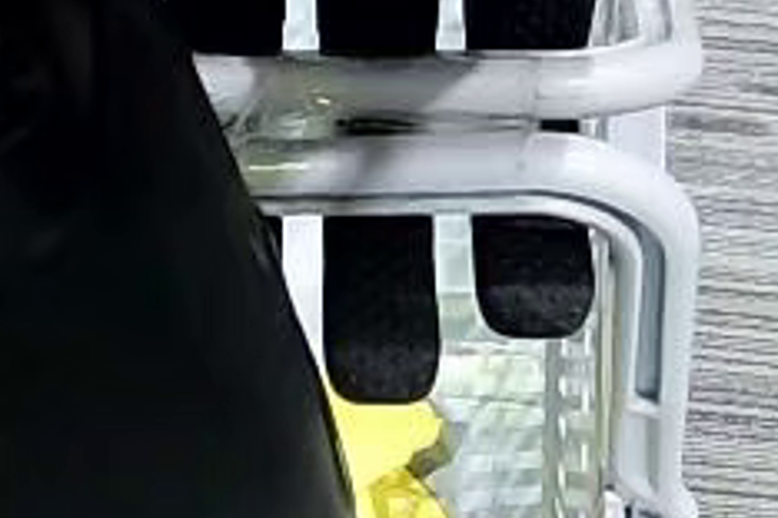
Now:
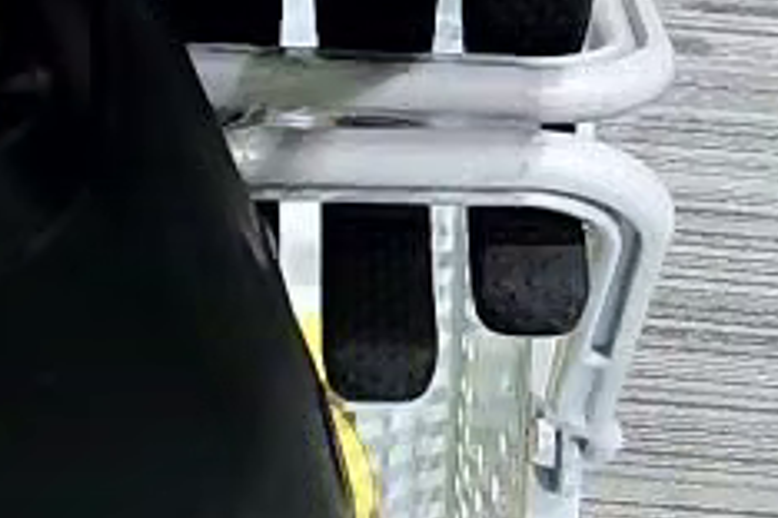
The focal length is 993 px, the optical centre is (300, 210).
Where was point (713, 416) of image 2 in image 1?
out of view
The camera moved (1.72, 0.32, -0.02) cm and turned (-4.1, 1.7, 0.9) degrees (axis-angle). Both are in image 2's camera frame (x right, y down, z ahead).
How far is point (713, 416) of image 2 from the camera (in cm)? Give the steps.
Same point in image 1: out of view, so can't triangulate
Depth by eye ≈ 66.6 cm
